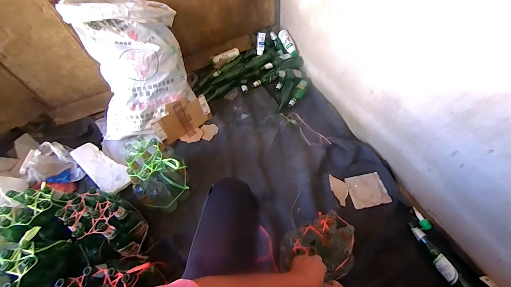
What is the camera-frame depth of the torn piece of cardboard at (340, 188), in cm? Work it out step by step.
Edge pixels: (328, 175), (345, 202)
True size across the view ≈ 15.1 cm
Apparent size = √((345 - 328)² + (202 - 175)²) = 32 px
Focal length ≈ 230 px
Distance from the camera = focal length × true size / apparent size = 230 × 15.1 / 32 = 108.5 cm
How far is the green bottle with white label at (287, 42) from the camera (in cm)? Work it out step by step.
Edge pixels: (280, 30), (293, 54)
True size across the view ≈ 17.6 cm
Apparent size = √((293 - 280)² + (54 - 30)²) = 27 px
Distance from the camera = focal length × true size / apparent size = 230 × 17.6 / 27 = 149.9 cm
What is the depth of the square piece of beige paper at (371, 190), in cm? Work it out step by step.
Edge pixels: (349, 194), (385, 186)
True size across the view ≈ 16.7 cm
Apparent size = √((385 - 349)² + (194 - 186)²) = 37 px
Distance from the camera = focal length × true size / apparent size = 230 × 16.7 / 37 = 103.8 cm
